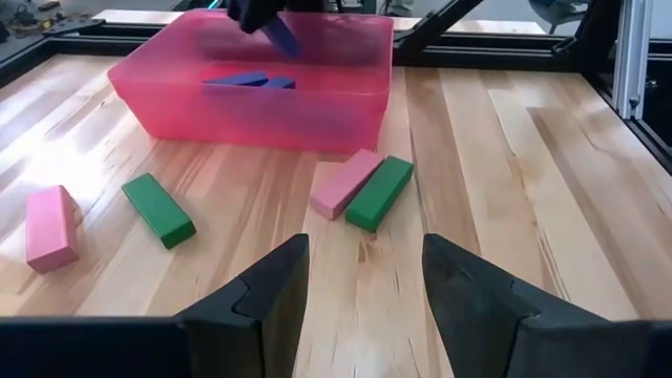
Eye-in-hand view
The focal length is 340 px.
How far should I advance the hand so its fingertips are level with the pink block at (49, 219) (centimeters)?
roughly 13.0 cm
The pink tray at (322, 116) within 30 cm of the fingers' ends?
yep
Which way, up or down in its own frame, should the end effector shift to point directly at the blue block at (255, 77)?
up
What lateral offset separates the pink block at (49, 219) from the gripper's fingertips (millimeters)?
left 225 mm
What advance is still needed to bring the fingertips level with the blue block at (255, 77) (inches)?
roughly 12.7 in
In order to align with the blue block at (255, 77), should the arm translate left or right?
left
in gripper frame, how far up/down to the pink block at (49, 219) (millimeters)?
down 49 mm
